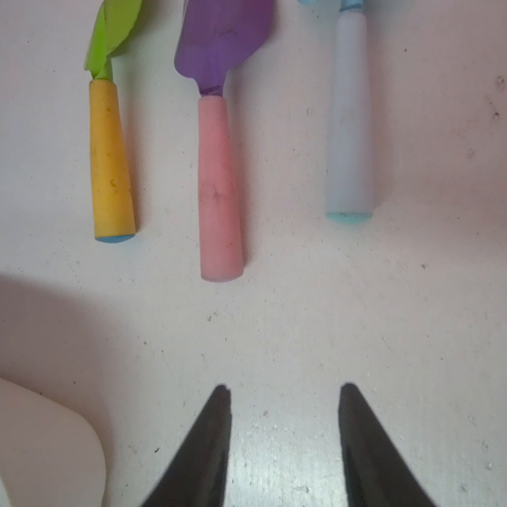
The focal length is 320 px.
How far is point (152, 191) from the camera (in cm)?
22.9
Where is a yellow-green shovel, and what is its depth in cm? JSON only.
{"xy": [119, 11], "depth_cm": 22.0}
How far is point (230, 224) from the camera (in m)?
0.18
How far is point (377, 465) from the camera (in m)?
0.07
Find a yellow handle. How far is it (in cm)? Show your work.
Pixel: (113, 203)
Edges: (103, 79), (116, 242)
Apparent span = sqrt((116 - 103)^2 + (242 - 79)^2) = 164 px
Physical span ≈ 10.2 cm
Depth = focal length * physical span / apparent span = 320 * 10.2 / 164 = 19.9 cm
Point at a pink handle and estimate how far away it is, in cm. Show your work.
Pixel: (217, 193)
Edges: (199, 189), (236, 187)
Apparent span = sqrt((236 - 199)^2 + (189 - 187)^2) = 37 px
Physical span ≈ 2.1 cm
Depth = focal length * physical span / apparent span = 320 * 2.1 / 37 = 18.2 cm
